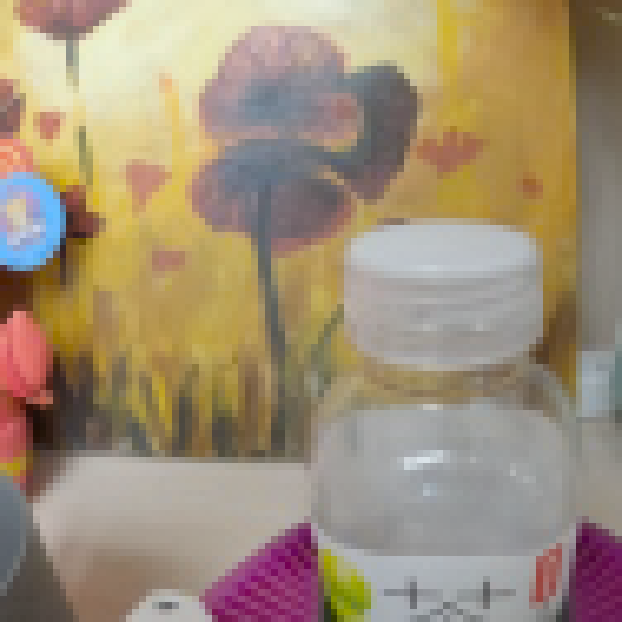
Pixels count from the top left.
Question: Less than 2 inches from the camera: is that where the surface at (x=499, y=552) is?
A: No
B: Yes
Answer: A

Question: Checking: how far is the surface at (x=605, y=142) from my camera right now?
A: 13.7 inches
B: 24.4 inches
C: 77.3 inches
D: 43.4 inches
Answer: A

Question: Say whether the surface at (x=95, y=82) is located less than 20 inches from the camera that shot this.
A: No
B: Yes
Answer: B

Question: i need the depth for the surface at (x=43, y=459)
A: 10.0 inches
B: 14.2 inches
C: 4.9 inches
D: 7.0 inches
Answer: B

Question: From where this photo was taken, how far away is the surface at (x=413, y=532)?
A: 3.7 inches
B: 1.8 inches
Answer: A

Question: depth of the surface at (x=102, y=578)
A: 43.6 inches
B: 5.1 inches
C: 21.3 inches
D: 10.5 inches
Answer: D

